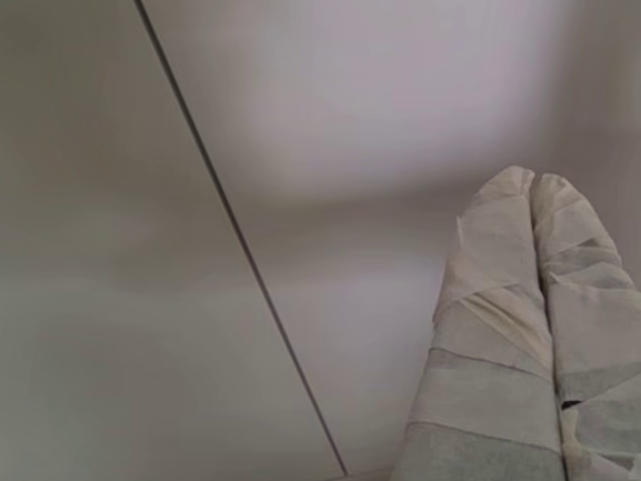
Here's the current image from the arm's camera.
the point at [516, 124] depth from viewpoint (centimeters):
56
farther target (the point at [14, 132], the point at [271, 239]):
point at [271, 239]
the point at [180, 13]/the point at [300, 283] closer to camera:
point at [180, 13]
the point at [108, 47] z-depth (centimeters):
49
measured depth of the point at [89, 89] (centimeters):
51
